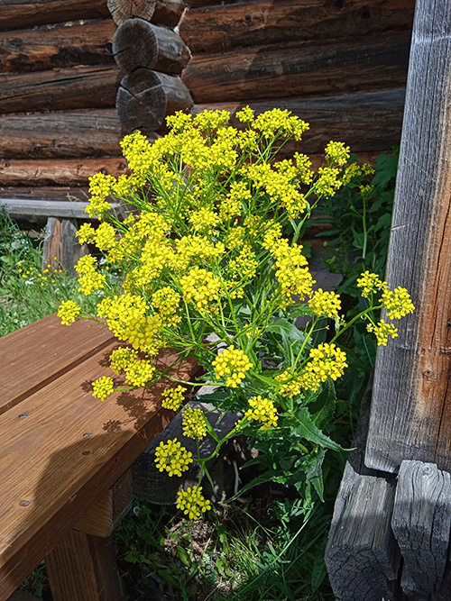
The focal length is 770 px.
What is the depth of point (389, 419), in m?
1.263
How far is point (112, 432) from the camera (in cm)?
128.6
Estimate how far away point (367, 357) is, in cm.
174.5
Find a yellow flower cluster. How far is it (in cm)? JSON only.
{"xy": [292, 271], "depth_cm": 123.9}
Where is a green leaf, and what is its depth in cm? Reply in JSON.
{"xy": [311, 431], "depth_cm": 132.0}
